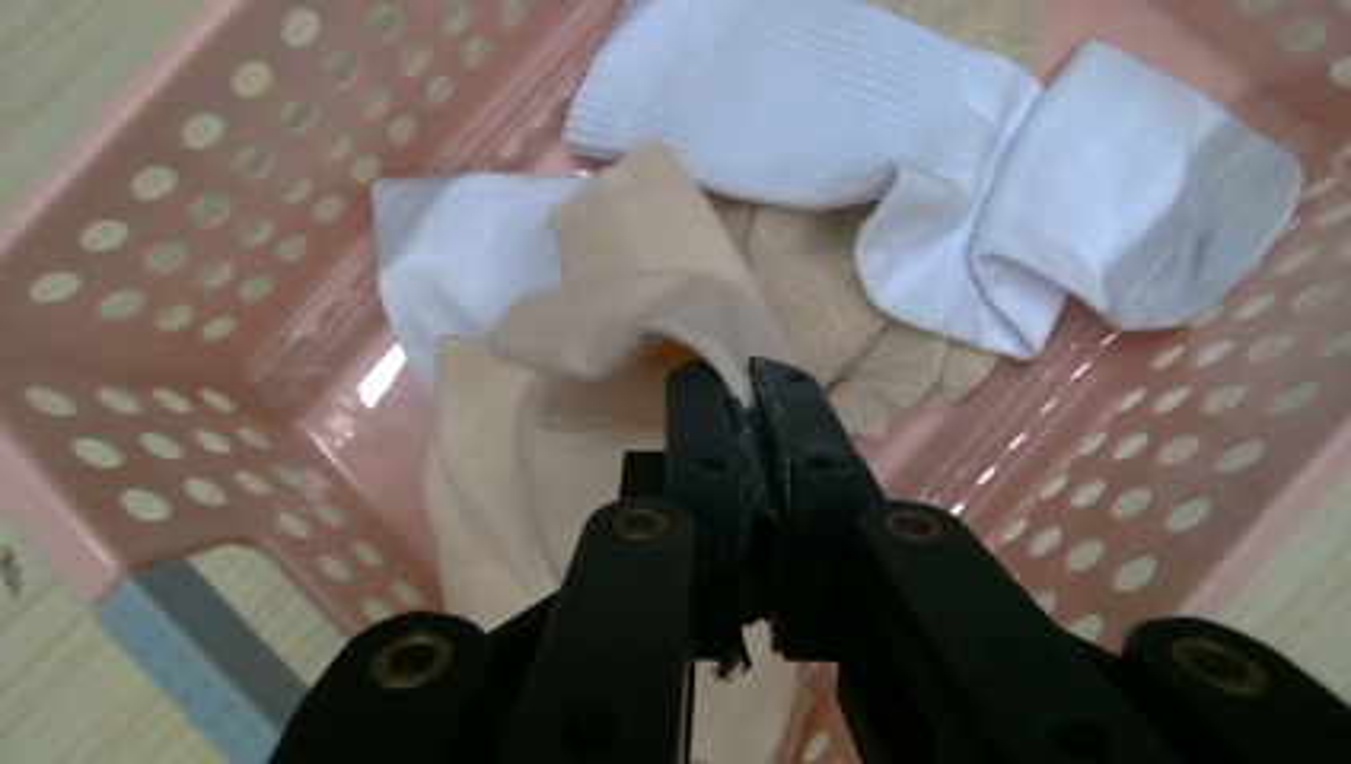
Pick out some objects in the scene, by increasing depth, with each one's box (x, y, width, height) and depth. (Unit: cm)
- pink plastic basket: [0, 0, 1351, 646]; 18.9 cm
- white sock: [564, 0, 475, 210]; 19.1 cm
- white sock: [857, 41, 443, 316]; 19.1 cm
- white sock: [373, 172, 213, 220]; 19.3 cm

